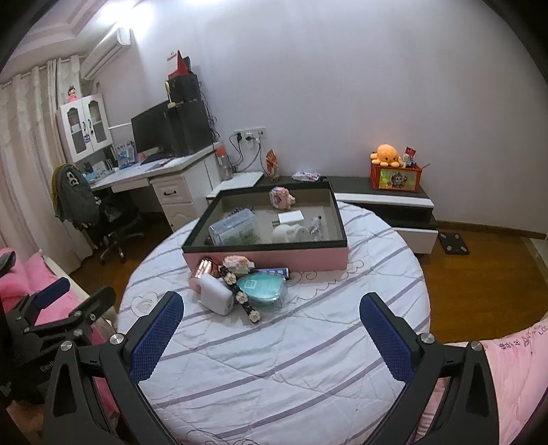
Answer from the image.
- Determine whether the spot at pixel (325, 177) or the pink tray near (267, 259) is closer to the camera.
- The pink tray near (267, 259)
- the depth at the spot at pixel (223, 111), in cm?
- Approximately 136 centimetres
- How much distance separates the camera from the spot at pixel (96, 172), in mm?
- Approximately 1716 millimetres
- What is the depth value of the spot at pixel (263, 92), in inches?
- Approximately 48 inches
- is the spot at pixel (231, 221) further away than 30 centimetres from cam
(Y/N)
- Y
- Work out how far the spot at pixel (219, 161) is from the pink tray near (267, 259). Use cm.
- Approximately 133 centimetres
